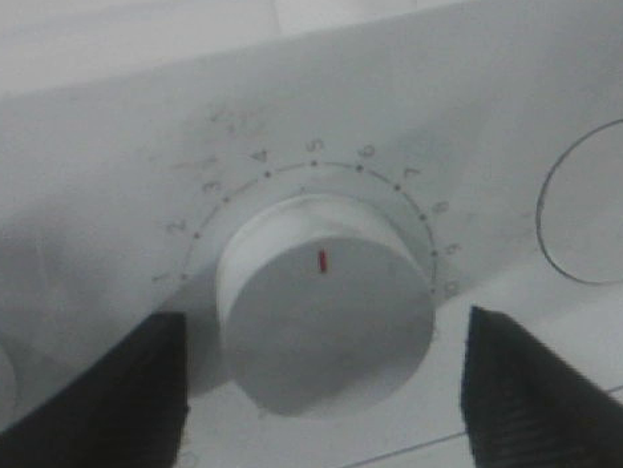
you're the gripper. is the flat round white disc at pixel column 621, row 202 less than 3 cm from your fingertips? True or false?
False
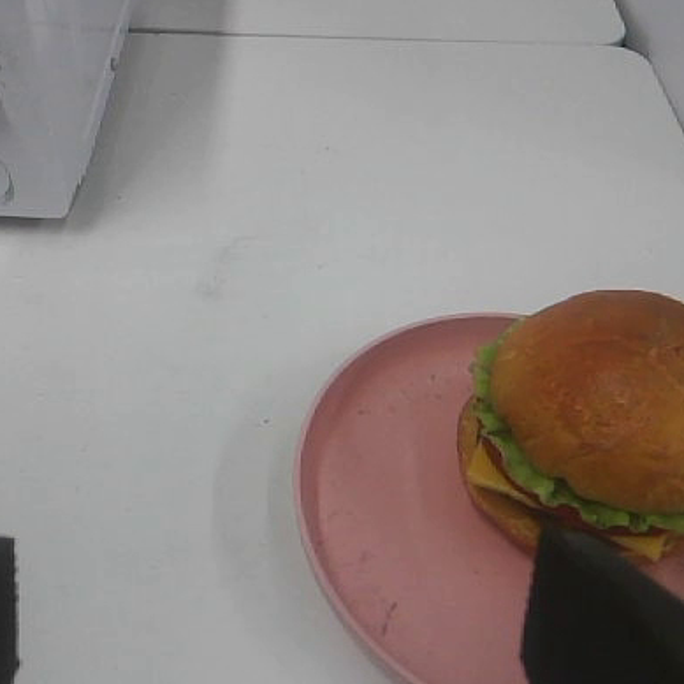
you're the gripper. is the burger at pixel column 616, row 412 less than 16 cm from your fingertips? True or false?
False
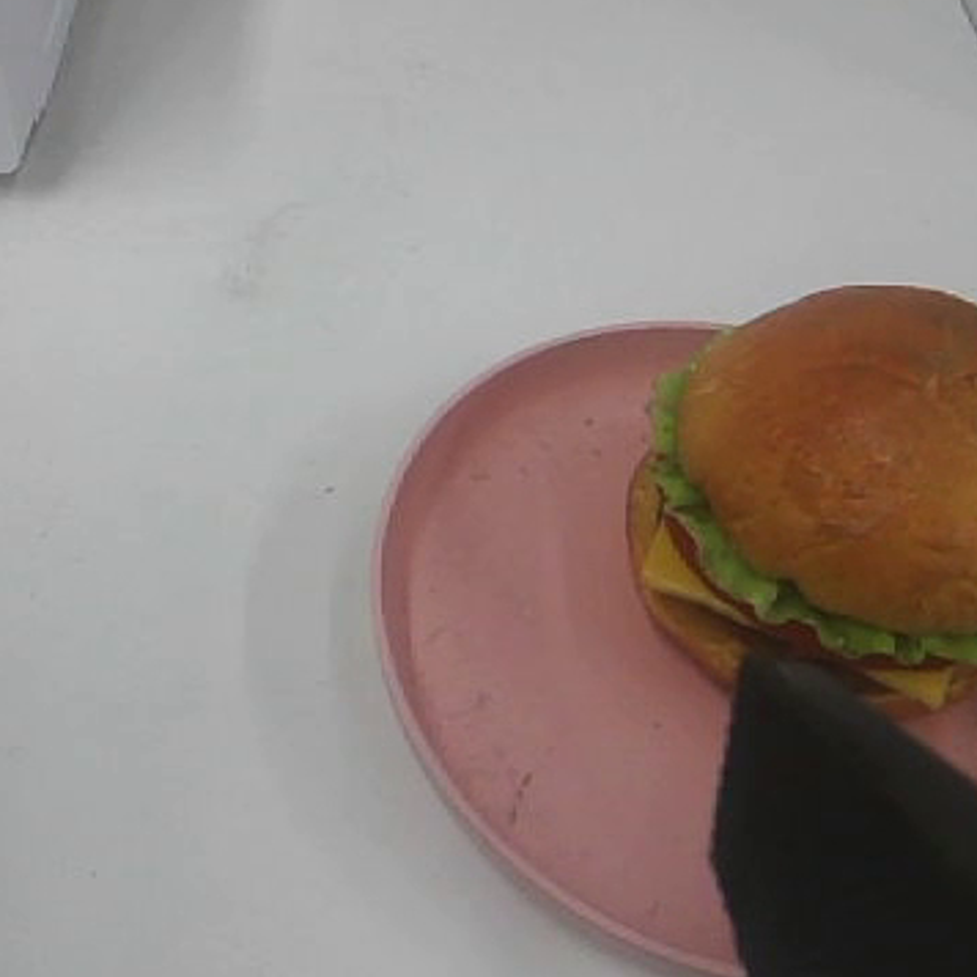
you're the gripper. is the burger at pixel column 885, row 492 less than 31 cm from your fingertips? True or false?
True
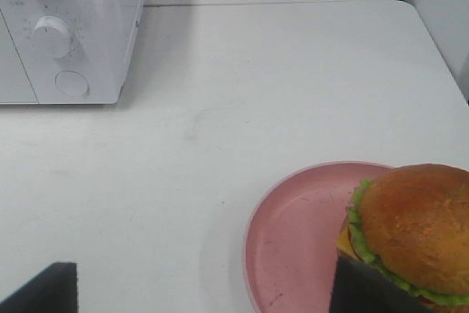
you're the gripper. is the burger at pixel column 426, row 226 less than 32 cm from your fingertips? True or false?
True
